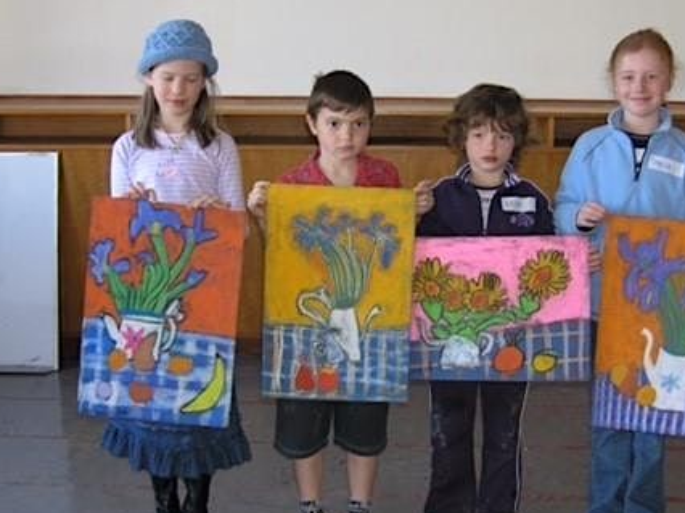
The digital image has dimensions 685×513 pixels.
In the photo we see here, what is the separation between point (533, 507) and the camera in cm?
389

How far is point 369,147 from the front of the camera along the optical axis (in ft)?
18.7

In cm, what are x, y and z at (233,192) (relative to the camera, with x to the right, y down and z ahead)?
(-25, -15, 343)

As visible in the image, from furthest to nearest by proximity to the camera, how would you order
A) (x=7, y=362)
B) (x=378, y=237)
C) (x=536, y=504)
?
1. (x=7, y=362)
2. (x=536, y=504)
3. (x=378, y=237)

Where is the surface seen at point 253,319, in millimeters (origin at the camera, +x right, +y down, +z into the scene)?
(-341, 240, 5695)

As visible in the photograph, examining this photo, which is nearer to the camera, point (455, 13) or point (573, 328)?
point (573, 328)

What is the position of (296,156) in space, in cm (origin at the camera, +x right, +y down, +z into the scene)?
(-17, -38, 561)

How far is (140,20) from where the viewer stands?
19.8ft

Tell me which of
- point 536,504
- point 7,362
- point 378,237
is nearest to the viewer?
point 378,237

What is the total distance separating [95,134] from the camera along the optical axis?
5.99m

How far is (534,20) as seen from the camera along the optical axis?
19.7ft

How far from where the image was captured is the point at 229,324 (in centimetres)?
325

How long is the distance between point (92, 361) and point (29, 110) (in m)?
2.62

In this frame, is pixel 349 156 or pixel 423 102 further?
pixel 423 102

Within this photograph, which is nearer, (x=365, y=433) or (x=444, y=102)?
(x=365, y=433)

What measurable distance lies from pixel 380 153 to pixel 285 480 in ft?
6.01

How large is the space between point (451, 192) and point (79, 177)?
2573mm

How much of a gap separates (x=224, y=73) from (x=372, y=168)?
9.25 feet

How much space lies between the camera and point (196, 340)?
326cm

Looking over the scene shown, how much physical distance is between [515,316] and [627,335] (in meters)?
0.26

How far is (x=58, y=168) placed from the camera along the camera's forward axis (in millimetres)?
5560

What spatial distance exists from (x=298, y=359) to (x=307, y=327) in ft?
0.24

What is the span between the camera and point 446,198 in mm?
3341
